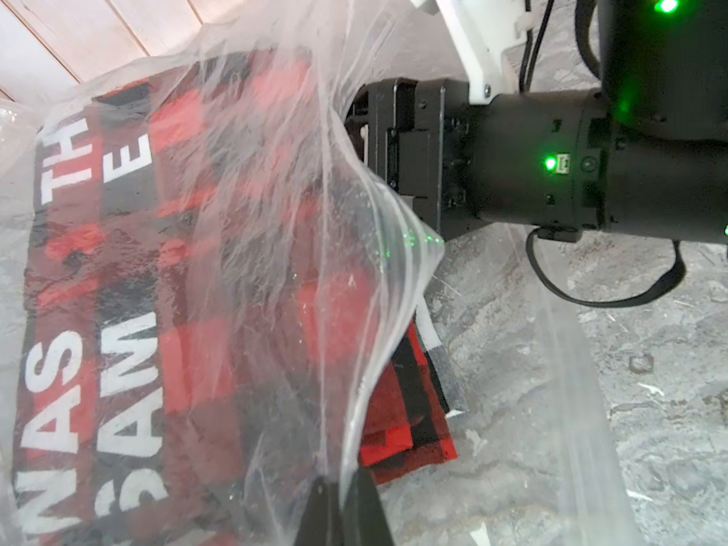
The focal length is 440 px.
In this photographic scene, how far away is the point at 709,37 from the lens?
0.113 m

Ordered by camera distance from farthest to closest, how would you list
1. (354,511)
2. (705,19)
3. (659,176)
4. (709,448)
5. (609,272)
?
(609,272), (709,448), (659,176), (705,19), (354,511)

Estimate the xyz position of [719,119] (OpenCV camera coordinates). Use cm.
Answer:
(9.9, -4.1, 12.6)

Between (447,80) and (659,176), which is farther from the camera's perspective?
(447,80)

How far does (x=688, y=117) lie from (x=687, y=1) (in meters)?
0.032

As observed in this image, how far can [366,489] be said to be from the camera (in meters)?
0.090

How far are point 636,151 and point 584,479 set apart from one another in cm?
17.9

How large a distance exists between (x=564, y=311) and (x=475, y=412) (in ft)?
0.267

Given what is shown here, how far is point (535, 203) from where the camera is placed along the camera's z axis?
181mm

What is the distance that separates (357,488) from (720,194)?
0.467ft

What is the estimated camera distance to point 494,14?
186 mm

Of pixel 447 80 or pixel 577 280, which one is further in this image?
pixel 577 280

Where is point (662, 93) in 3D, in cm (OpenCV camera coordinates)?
(8.5, -4.8, 12.8)

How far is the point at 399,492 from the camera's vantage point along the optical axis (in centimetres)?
27.1

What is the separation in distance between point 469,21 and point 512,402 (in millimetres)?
199

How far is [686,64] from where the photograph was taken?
120mm

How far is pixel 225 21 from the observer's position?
18.50 inches

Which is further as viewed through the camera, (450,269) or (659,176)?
(450,269)

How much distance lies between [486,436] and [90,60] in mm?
500

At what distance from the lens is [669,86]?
125 millimetres

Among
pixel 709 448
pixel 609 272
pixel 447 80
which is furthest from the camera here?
pixel 609 272

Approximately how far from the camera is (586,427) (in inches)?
10.38

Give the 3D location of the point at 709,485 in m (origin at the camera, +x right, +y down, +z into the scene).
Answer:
(0.178, 0.101, 0.245)
